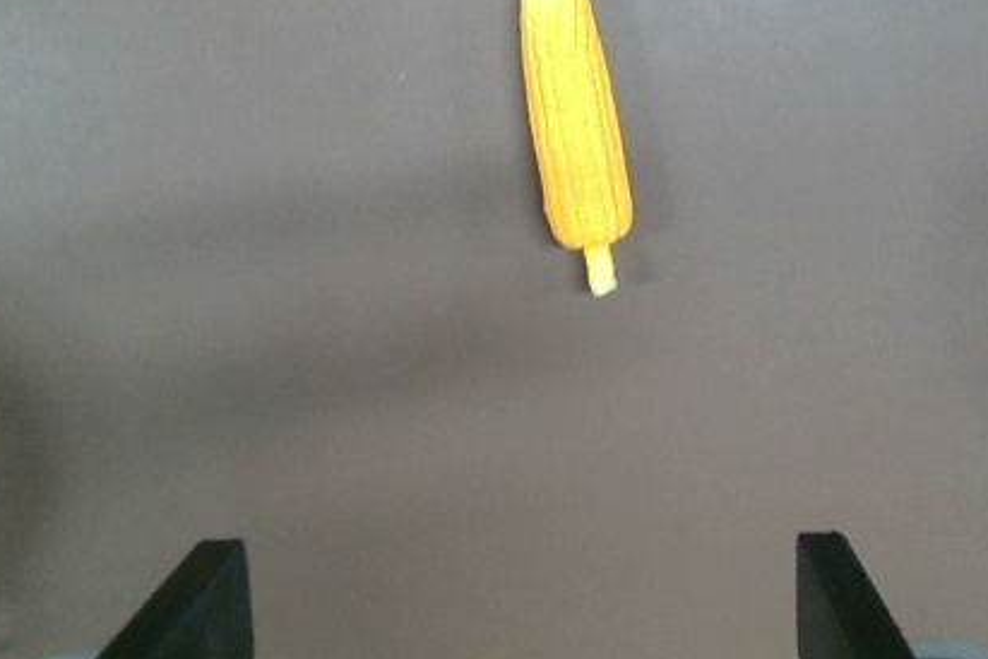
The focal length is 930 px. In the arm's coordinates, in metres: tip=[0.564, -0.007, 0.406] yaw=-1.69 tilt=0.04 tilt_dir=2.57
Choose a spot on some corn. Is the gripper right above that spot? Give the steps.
Corn: at (575, 109)
Going straight down, the gripper lands at: (574, 213)
Gap right in the image ≈ 0.001 m
Gap up in the image ≈ 0.059 m
Image right, in the arm's axes = (cos(yaw), sin(yaw)) = (cos(-1.69), sin(-1.69)) = (-0.119, -0.993)
Image up, in the arm's axes = (-sin(yaw), cos(yaw)) = (0.993, -0.119)
Move = gap right · image right + gap up · image up = 0.001 · (-0.119, -0.993) + 0.059 · (0.993, -0.119) = (0.058, -0.008) m
New position = tip + move = (0.564, -0.007) + (0.058, -0.008) = (0.622, -0.015) m
Length of the move = √(0.058² + (-0.008)²) = 0.059 m
Lined up (within 0.02 m)? 0.059 ≥ 0.02, so no
